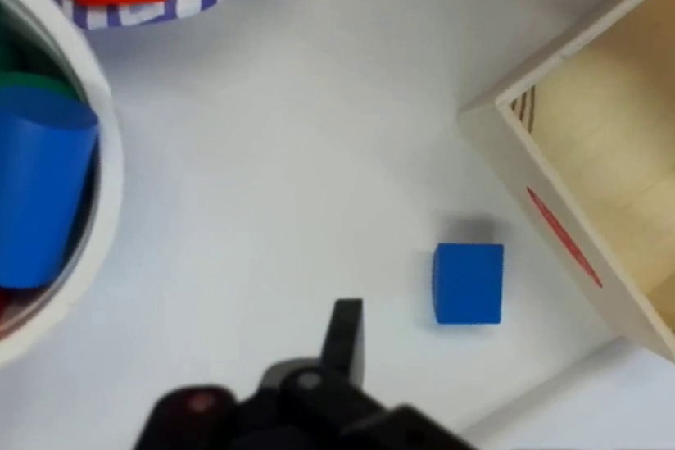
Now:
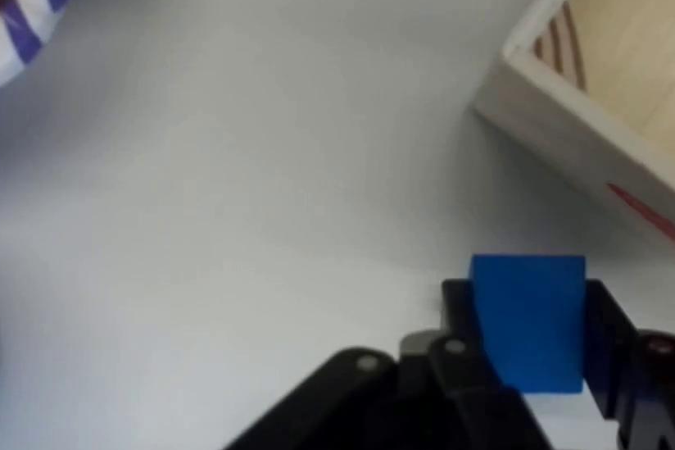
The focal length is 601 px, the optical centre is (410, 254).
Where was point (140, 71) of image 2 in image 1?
[251, 30]
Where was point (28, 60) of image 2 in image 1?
[203, 8]
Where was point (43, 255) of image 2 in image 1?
[146, 132]
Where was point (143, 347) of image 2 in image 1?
[198, 214]
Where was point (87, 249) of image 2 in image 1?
[178, 137]
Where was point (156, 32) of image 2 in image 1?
[269, 8]
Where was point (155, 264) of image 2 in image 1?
[223, 160]
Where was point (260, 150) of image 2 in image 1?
[316, 106]
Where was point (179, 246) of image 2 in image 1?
[243, 153]
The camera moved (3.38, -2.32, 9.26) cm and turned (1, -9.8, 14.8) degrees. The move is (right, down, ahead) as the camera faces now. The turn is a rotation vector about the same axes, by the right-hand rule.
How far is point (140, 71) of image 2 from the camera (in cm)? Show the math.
Match in image 1: (251, 30)
Lens distortion: small
Corrected for the turn = (251, 30) rotated by (-1, 9.8, -14.8) degrees = (309, 83)
Disparity in x = 309 - 140 = 169 px
Pixels from centre = 309 - 410 = -101 px
Depth = (focal length * move right - pixels from centre * move ahead) / disparity = (601 * 3.38 - (-101) * 9.26) / 169 = (2031.38 - (-935.26)) / 169 = 2966.64 / 169 = 17.6 cm
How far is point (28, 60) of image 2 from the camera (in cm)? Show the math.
Match in image 1: (203, 8)
Lens distortion: small
Corrected for the turn = (203, 8) rotated by (-1, 9.8, -14.8) degrees = (262, 77)
Disparity in x = 262 - 28 = 234 px
Pixels from centre = 262 - 410 = -148 px
Depth = (focal length * move right - pixels from centre * move ahead) / disparity = (601 * 3.38 - (-148) * 9.26) / 234 = (2031.38 - (-1370.48)) / 234 = 3401.86 / 234 = 14.5 cm
